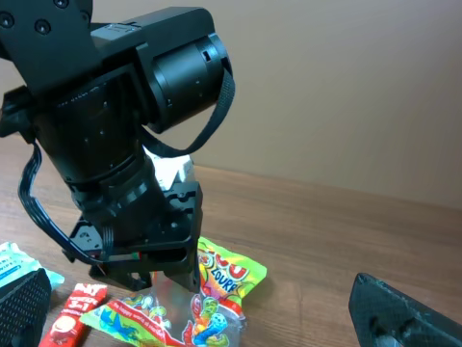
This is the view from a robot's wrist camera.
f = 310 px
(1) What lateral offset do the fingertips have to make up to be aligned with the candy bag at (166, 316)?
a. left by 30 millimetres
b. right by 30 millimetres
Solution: a
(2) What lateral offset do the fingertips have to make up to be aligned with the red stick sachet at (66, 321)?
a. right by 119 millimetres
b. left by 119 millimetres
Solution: b
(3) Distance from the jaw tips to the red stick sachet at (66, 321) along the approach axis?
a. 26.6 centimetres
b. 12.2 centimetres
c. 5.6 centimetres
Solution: b
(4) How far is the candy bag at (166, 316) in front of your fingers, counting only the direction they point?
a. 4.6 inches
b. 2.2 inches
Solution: a
